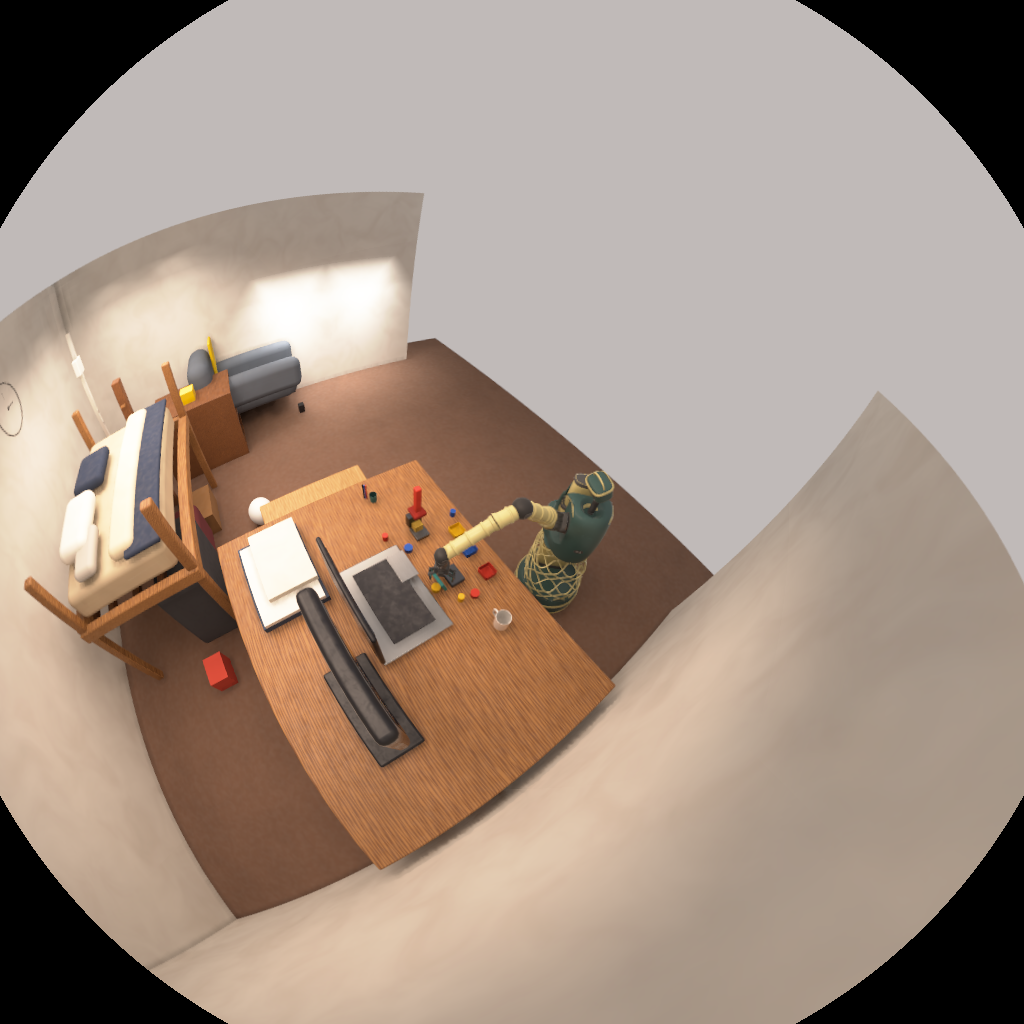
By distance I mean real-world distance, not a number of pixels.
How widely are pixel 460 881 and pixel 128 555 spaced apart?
7.294 feet

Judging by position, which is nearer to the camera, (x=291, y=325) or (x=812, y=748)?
(x=812, y=748)

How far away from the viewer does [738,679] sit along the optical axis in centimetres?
80.6

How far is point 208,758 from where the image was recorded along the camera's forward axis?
1.429 meters

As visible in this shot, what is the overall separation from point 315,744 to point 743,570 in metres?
2.605

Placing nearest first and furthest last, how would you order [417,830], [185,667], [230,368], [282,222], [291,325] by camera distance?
[417,830] → [185,667] → [282,222] → [230,368] → [291,325]

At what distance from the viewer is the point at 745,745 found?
508 millimetres

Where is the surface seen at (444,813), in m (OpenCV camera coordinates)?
(-0.329, 1.469, 1.255)

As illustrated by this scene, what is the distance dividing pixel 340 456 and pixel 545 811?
3.723m

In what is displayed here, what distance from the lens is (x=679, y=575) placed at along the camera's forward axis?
351.2 centimetres

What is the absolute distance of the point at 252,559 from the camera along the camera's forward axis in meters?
1.778

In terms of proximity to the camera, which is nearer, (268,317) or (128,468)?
(128,468)

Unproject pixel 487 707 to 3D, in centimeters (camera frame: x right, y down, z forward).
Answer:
(-13.0, 103.9, 167.6)

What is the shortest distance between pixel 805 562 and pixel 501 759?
165.8cm

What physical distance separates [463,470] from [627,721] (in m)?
3.041

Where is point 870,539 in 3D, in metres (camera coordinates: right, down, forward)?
(0.979, 0.075, 0.605)

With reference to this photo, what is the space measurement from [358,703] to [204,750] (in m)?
2.290

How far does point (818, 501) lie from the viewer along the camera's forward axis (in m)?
1.299

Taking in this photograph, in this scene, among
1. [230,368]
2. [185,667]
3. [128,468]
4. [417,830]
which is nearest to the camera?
[417,830]

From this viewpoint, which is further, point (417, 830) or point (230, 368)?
point (230, 368)

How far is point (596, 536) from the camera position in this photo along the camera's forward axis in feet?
7.284

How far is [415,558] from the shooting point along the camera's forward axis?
2170 mm

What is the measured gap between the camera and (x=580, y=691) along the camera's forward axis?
1.827 m
